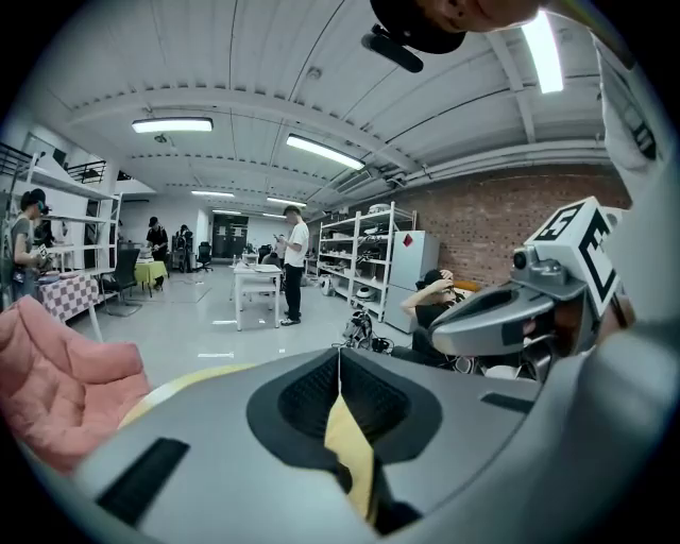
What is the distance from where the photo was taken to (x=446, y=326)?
11.7 cm

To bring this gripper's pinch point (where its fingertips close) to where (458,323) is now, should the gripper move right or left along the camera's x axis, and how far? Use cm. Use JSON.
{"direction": "right", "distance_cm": 9.1}

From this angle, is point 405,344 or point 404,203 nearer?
point 405,344

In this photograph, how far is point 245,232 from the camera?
5.46 m

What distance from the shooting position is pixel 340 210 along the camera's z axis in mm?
3942

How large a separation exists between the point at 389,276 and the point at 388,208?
1.27 metres

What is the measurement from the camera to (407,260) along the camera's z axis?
224.7 centimetres

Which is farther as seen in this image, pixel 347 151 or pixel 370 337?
pixel 347 151

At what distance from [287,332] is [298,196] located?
4528mm

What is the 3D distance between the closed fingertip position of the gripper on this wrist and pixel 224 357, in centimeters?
186.6

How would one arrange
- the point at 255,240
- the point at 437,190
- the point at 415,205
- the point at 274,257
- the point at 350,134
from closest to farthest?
the point at 350,134 < the point at 437,190 < the point at 415,205 < the point at 274,257 < the point at 255,240

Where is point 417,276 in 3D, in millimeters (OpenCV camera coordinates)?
(1095, 83, 2119)

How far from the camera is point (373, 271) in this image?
354.6 centimetres

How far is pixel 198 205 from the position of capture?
4349 mm

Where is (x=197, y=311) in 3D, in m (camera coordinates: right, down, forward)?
(-2.308, 0.669, 2.070)

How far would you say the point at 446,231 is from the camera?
2.27 metres

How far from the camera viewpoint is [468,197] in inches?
75.48

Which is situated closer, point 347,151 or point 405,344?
point 405,344

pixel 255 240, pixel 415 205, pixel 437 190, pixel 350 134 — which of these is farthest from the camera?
pixel 255 240

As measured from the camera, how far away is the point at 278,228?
228.36 inches

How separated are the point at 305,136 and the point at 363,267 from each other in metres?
2.93

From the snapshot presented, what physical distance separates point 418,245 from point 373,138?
1746mm

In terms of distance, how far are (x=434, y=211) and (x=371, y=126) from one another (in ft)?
5.56

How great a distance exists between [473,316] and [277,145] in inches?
132.90

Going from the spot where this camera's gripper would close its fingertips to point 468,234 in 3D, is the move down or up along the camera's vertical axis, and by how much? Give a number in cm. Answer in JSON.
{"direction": "up", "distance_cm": 59.7}

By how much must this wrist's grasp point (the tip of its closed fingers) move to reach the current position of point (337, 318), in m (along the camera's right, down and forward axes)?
(-0.036, 0.771, 2.608)

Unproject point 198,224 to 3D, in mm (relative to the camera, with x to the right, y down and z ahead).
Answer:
(-4995, -1644, 4503)
